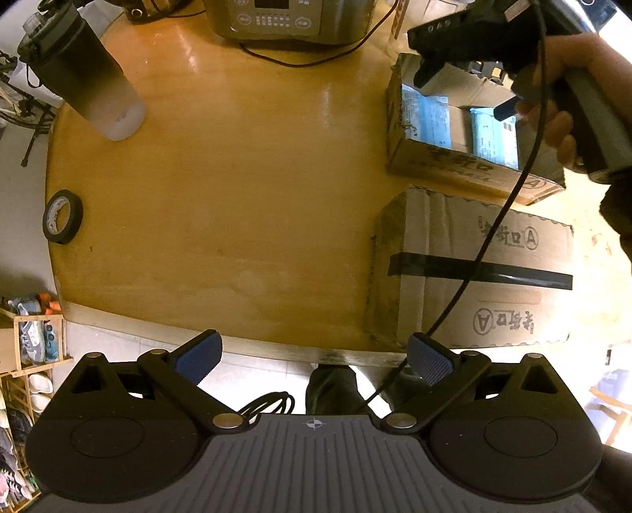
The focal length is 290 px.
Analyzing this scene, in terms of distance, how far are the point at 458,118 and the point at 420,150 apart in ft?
0.40

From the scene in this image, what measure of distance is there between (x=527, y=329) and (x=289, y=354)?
24.2 centimetres

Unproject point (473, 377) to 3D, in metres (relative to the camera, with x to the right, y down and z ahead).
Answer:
(0.046, 0.033, 0.073)

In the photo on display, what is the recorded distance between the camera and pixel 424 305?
0.22 m

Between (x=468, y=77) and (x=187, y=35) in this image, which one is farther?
(x=187, y=35)

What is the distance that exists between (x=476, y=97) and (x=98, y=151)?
52.1 centimetres

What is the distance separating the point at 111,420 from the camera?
49mm

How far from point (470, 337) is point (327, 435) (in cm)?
20.7

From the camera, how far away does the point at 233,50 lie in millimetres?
343

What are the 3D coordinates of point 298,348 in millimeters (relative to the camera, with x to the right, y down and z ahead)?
(-21, 87, 296)

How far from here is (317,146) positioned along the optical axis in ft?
1.07

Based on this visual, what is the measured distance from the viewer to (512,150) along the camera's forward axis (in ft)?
0.96

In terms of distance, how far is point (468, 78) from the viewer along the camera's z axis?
259 millimetres

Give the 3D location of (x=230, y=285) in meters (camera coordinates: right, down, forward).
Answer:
(-0.093, 0.022, 0.301)

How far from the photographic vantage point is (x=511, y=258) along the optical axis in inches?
8.83

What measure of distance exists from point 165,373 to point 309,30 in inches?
16.34

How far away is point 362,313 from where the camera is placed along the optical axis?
0.31 m

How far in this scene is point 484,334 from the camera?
0.22 metres

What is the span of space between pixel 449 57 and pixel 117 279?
41.9 cm
